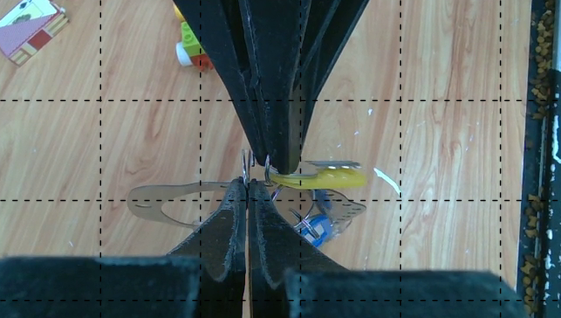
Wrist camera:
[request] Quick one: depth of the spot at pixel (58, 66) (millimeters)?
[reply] 449 mm.
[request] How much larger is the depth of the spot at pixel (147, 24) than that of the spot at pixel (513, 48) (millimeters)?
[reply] 69 mm.
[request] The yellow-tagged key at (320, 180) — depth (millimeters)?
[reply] 151 mm.
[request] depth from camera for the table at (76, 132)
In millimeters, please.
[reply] 418 mm.
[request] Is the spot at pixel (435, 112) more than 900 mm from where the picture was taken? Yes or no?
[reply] No.
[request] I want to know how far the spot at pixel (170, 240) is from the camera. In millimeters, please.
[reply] 368 mm.
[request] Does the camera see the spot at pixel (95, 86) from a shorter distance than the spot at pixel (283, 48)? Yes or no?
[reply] No.
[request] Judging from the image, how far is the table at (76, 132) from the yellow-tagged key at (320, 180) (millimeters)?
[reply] 369 mm.
